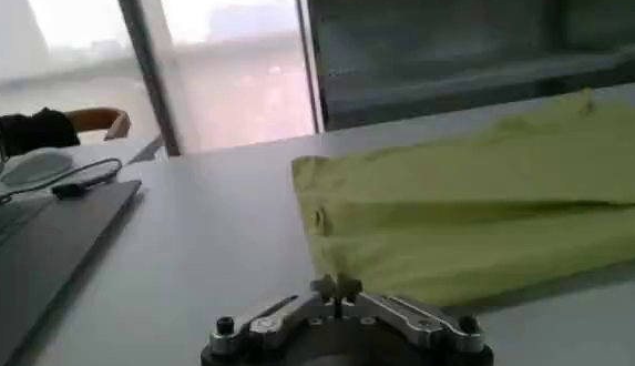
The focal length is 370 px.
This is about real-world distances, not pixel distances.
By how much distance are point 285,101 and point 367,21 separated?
19.91 inches

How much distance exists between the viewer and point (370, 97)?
1082mm

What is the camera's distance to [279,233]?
32.1cm

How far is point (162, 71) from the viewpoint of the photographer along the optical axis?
161.9cm

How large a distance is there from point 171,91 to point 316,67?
0.959 meters

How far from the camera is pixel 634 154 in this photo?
0.359 metres

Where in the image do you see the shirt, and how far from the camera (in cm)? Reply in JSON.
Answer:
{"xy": [489, 209], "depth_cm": 29.2}

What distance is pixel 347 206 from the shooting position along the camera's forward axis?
317 millimetres

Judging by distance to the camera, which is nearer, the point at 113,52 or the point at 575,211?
the point at 575,211

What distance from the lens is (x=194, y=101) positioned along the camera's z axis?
1674 mm

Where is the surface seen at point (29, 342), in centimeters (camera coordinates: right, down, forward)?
(-18.8, 10.4, 23.0)

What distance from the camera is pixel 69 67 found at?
5.289 ft

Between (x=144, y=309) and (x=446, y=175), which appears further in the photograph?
(x=446, y=175)

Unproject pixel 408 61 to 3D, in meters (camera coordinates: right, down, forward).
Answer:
(0.352, -0.470, 1.438)

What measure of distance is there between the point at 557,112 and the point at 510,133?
9.7cm

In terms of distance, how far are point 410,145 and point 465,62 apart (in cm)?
103.0

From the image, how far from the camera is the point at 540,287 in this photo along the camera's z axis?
0.217 metres

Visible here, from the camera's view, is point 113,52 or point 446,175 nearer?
point 446,175
